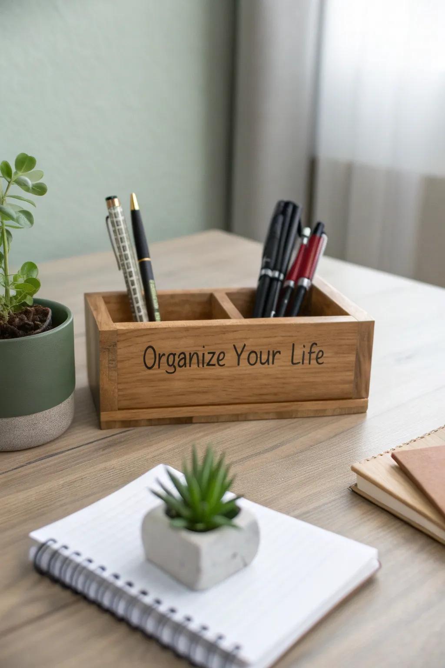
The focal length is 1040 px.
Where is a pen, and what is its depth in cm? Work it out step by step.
Location: (143, 260)
Endpoints: (131, 194), (155, 319)
Size in the image = √((155 - 131)² + (319 - 194)²) = 127 px
Physical size ≈ 9.6 cm
Depth = focal length × physical size / size in the image = 1040 × 9.6 / 127 = 78.6 cm
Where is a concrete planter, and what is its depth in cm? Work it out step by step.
Location: (200, 548)
Endpoints: (144, 545), (256, 550)
Size in the image = √((256 - 144)² + (550 - 545)²) = 112 px
Physical size ≈ 6.1 cm
Depth = focal length × physical size / size in the image = 1040 × 6.1 / 112 = 56.6 cm
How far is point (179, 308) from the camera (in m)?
0.818
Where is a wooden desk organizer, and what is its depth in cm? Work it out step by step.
Location: (227, 358)
Endpoints: (88, 362), (371, 354)
Size in the image = √((371 - 88)² + (362 - 354)²) = 283 px
Physical size ≈ 20.2 cm
Depth = focal length × physical size / size in the image = 1040 × 20.2 / 283 = 74.2 cm
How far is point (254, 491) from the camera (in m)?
0.668
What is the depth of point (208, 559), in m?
0.560
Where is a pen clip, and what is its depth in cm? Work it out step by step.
Location: (113, 242)
Endpoints: (106, 216), (120, 270)
Size in the image = √((120 - 106)² + (270 - 216)²) = 56 px
Physical size ≈ 4.2 cm
Depth = focal length × physical size / size in the image = 1040 × 4.2 / 56 = 78.0 cm
